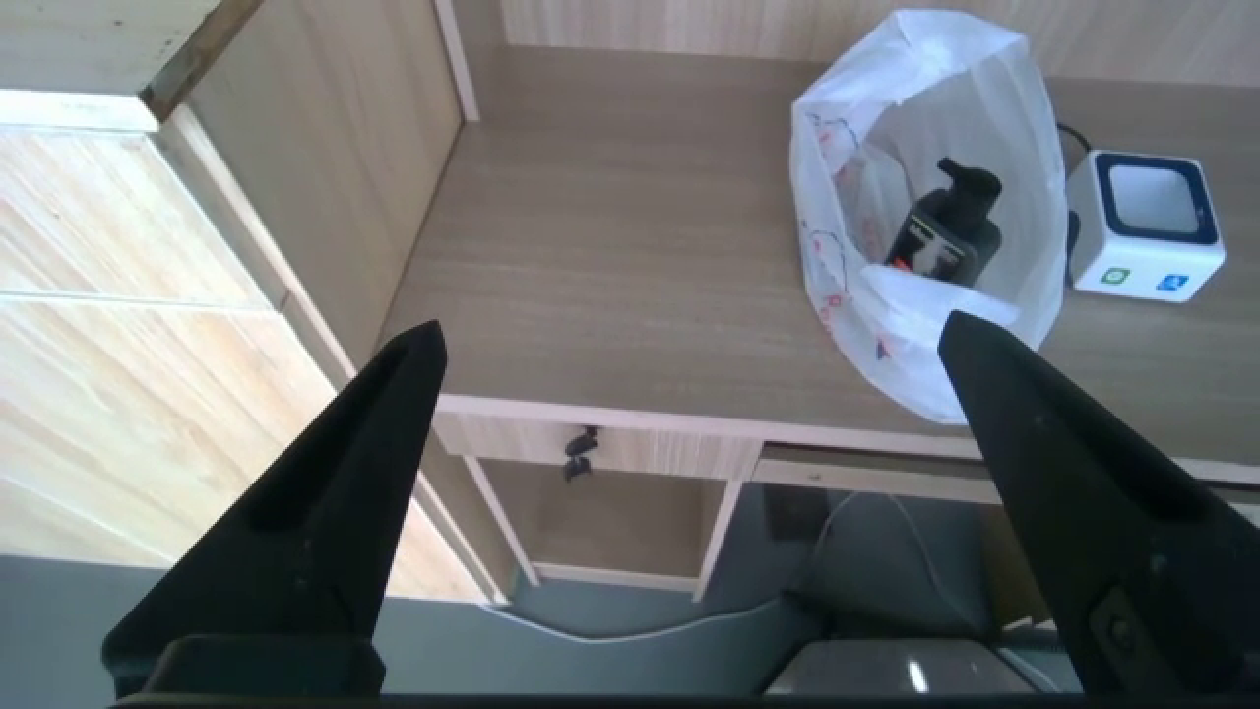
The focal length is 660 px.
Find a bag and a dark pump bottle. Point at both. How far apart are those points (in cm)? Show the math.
Bag: pixel (930, 95), depth: about 61.4 cm
Dark pump bottle: pixel (947, 243), depth: about 47.1 cm
Difference in the image plane: about 17.7 cm
Depth difference = 61.4 - 47.1 = 14.3 cm
Distance = sqrt(difference in the image plane^2 + depth difference^2) = sqrt(17.7^2 + 14.3^2) = 22.8 cm
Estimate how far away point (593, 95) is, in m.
0.72
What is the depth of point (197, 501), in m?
0.74
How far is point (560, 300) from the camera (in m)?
0.56
